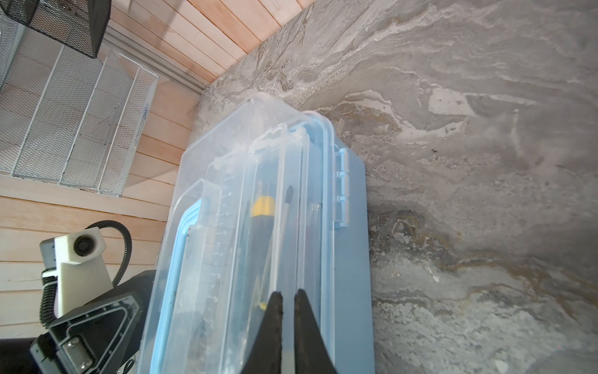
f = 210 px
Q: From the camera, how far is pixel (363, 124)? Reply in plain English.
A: That's 216 mm.
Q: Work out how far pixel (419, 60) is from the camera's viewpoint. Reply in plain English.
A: About 190 mm from the camera.
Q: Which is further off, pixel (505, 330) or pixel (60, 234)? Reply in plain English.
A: Pixel (60, 234) is the farther one.
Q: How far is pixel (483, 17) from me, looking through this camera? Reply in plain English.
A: I'd estimate 161 mm.
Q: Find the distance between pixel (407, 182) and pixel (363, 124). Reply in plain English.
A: Roughly 75 mm in a straight line.
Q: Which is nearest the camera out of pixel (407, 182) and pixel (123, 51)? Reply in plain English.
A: pixel (407, 182)
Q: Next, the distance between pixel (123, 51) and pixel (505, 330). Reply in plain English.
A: approx 859 mm
